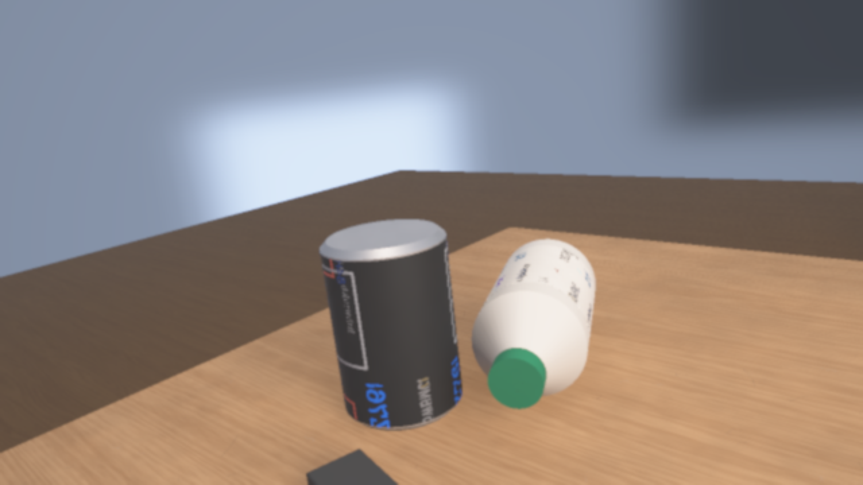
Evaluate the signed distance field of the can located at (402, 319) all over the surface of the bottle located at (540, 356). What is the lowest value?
approx. 0.9 cm
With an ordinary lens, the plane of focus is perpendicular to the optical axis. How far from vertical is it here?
approx. 15°
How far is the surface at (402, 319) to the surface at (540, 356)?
approx. 7.8 cm
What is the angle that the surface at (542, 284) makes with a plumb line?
approx. 75°
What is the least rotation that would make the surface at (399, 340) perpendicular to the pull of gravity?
approx. 90°
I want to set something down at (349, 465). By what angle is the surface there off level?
approx. 0°
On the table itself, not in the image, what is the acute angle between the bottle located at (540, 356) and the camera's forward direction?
approx. 18°
